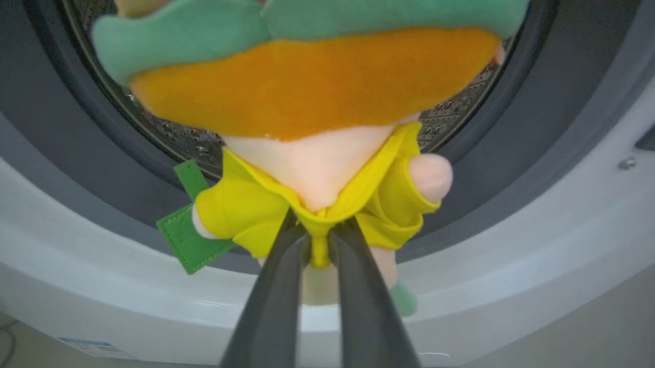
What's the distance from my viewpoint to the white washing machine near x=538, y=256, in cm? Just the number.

18.2

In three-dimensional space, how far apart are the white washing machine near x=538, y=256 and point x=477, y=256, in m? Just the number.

0.045

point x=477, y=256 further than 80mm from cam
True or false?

true

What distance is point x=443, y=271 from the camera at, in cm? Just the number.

20.4

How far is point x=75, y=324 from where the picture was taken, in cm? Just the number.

25.9

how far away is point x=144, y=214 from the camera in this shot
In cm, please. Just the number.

17.4

